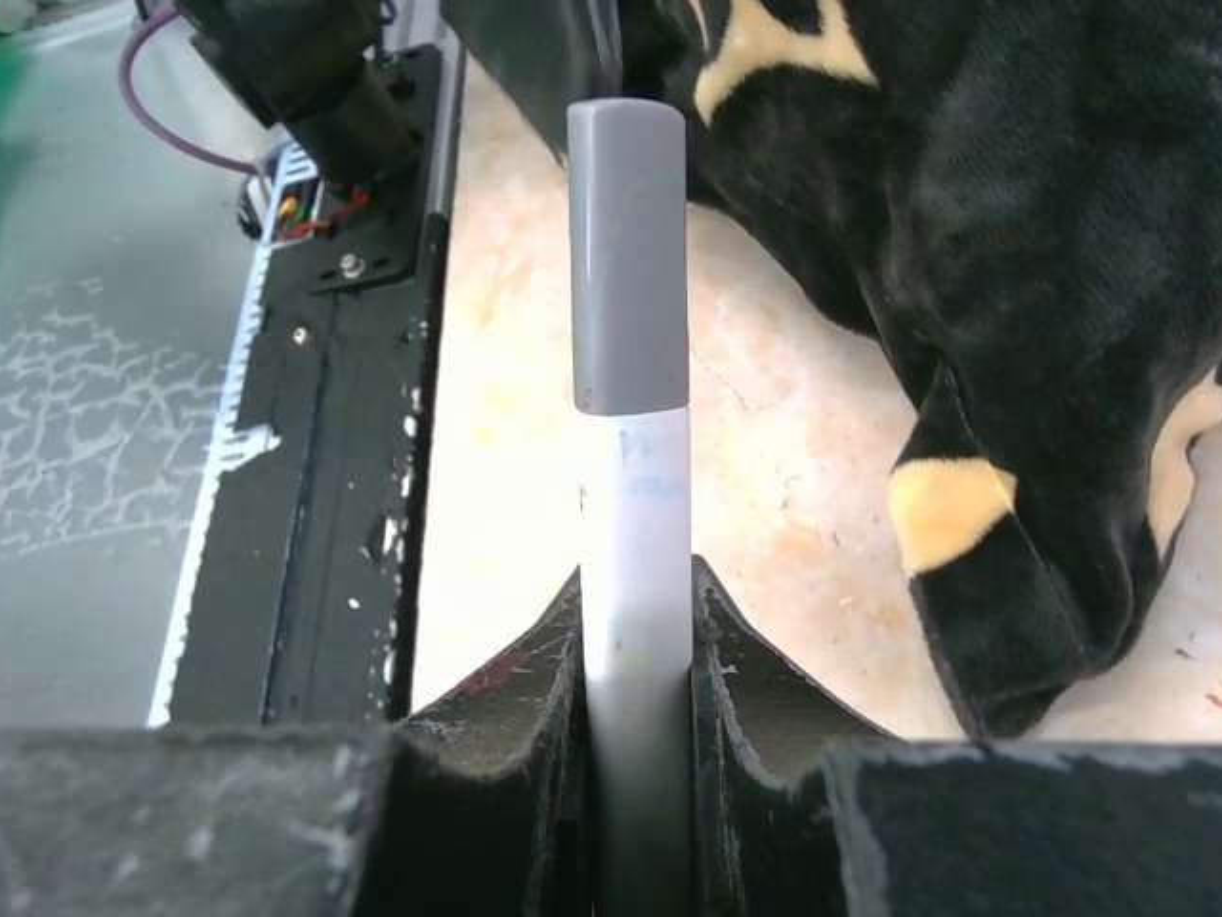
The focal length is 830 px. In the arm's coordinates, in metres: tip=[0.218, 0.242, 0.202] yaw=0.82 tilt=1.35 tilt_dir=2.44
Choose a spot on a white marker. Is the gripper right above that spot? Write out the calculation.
White marker: at (636, 545)
Going straight down, the gripper lands at: (772, 742)
Error right in the image ≈ 0.014 m, ignoring height (the point only appears left of the landing spot because of the viewpoint)
Error up in the image ≈ -0.018 m, ignoring height (the point only appears above the landing spot because of the viewpoint)
Image right, in the arm's axes = (cos(yaw), sin(yaw)) = (cos(0.82), sin(0.82)) = (0.682, 0.731)
Image up, in the arm's axes = (-sin(yaw), cos(yaw)) = (-0.731, 0.682)
Move = error right * image right + error up * image up = 0.014 * (0.682, 0.731) + (-0.018) * (-0.731, 0.682) = (0.023, -0.002) m
New position = tip + move = (0.218, 0.242) + (0.023, -0.002) = (0.241, 0.240) m
Length of the move = sqrt(0.023^2 + (-0.002)^2) = 0.023 m
Lined up (within 0.02 m)? 0.023 >= 0.02, so no
